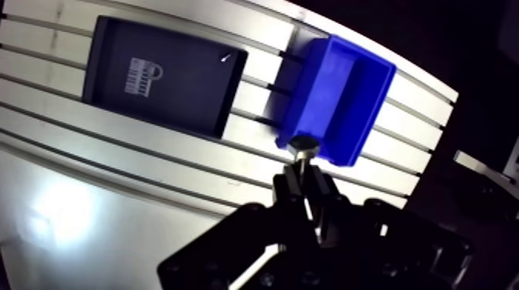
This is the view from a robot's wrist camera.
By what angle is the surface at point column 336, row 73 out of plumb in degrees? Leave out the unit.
89
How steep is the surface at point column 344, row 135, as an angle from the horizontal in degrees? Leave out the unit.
83
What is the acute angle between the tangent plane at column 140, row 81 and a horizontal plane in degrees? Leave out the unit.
2
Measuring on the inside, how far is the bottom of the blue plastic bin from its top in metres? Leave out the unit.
0.07
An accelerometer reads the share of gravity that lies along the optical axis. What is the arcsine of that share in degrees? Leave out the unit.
69
